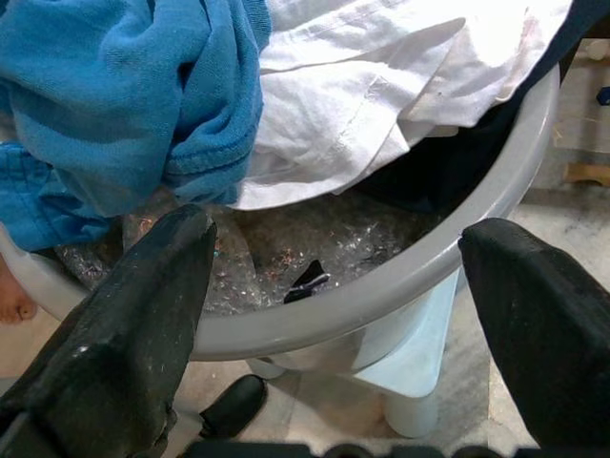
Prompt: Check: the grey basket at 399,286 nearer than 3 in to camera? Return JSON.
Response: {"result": false}

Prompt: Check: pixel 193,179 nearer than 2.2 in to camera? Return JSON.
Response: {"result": false}

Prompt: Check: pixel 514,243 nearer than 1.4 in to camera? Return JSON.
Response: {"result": false}

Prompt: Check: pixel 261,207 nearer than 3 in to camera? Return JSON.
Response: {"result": false}

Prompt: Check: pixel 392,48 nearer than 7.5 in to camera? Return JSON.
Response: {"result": true}

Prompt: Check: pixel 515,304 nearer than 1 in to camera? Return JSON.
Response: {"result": false}

